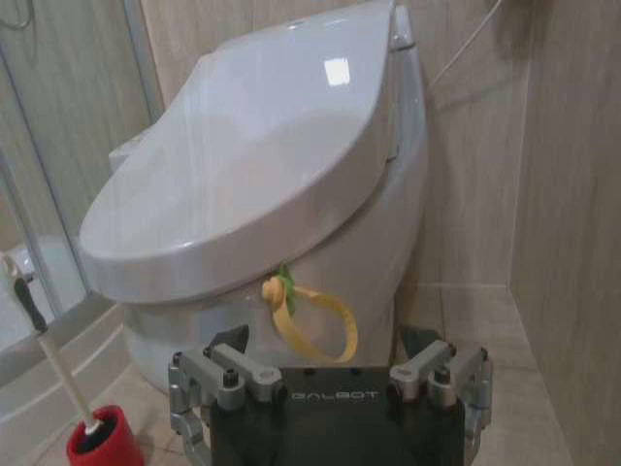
**How far away does the spot at pixel x=299, y=403 sit from the point where this was shot? Measure in centimetres. Just the number.**
12.7

**Which is nearer in depth, the spot at pixel x=98, y=95 or the spot at pixel x=141, y=324?**
spot at pixel x=141, y=324

**Distance between the spot at pixel x=561, y=108 and the spot at pixel x=569, y=221 please
Measure in centimetres. Just the number.**
16.7

